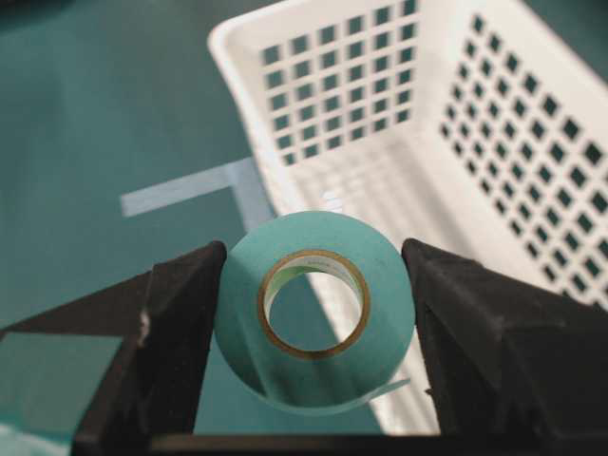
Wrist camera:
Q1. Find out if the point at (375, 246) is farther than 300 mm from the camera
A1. no

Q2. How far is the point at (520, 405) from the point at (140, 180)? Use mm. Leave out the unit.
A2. 346

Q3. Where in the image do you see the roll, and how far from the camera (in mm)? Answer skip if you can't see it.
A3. (313, 308), 344 mm

